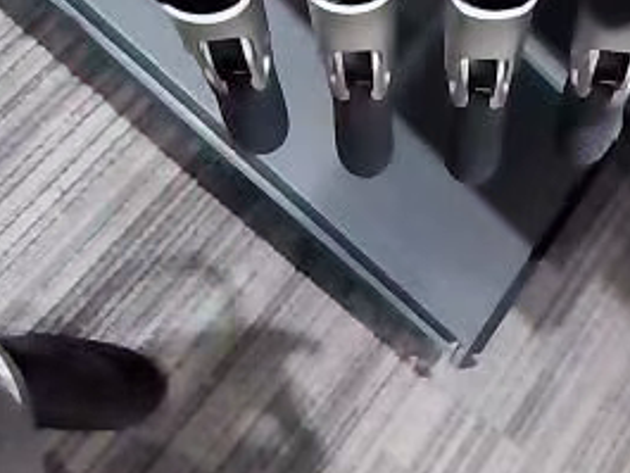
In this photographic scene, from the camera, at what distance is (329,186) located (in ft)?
1.678

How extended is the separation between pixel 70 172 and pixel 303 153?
21.1 centimetres

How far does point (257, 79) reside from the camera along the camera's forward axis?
0.490 feet

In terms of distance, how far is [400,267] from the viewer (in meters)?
0.513

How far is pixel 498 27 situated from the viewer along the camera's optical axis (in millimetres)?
130

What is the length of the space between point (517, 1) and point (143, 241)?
53.1 centimetres

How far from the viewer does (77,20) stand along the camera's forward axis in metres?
0.494

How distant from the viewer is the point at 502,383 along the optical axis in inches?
26.82

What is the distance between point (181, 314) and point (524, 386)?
13.05 inches

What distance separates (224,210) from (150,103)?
0.102 m

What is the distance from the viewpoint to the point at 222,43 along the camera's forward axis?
0.453 ft

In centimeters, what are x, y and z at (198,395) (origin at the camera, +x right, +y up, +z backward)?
(-9.4, -13.3, -61.2)

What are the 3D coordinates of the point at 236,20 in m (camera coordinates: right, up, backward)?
(-0.012, 0.035, -0.131)

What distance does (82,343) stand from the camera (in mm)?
559

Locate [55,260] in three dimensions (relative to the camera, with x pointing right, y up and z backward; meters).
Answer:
(-0.195, -0.022, -0.608)

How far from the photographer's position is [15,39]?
2.065ft
